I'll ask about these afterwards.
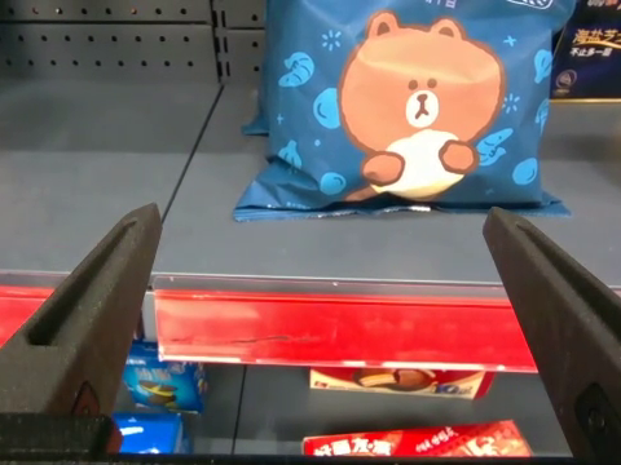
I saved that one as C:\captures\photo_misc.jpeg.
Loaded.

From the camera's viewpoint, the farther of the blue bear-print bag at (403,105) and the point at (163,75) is the point at (163,75).
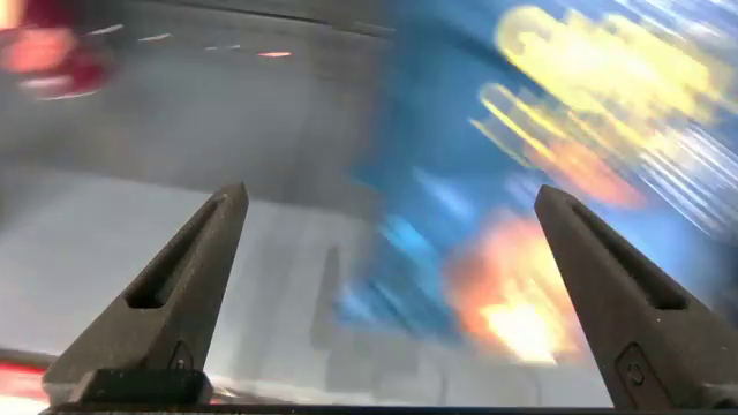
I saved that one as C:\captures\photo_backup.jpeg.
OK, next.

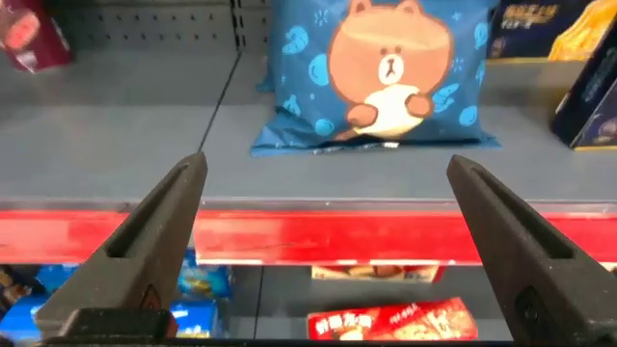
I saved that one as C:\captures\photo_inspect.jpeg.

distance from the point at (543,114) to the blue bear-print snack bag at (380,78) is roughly 20 cm
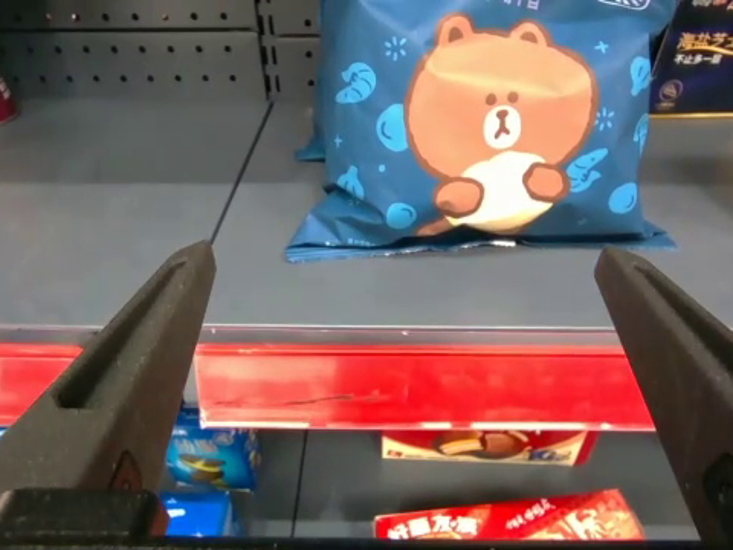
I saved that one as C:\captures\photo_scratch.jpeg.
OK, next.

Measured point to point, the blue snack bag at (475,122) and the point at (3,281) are 26 cm apart.
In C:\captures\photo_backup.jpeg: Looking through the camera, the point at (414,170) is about 20 cm away.
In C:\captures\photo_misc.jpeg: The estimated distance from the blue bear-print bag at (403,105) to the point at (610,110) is 30 cm.
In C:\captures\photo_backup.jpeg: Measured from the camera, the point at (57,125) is 34 cm away.
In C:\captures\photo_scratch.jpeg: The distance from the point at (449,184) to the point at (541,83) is 7 cm.
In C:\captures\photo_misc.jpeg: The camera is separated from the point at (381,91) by 26 cm.
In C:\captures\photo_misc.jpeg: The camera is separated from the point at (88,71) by 46 cm.
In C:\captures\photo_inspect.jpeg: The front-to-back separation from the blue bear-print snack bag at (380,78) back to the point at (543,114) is 7 cm.
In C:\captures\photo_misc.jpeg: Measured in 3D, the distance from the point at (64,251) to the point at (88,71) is 30 cm.
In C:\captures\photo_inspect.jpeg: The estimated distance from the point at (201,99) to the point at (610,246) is 39 cm.
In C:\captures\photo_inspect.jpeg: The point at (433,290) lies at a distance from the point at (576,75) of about 42 cm.
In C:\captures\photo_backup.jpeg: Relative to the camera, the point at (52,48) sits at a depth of 33 cm.
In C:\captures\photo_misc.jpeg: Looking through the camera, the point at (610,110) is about 43 cm away.
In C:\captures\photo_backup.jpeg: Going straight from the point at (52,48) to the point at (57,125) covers 7 cm.
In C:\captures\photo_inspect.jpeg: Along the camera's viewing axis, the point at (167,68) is 41 cm out.
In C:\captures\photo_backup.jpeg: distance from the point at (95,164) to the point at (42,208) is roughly 5 cm
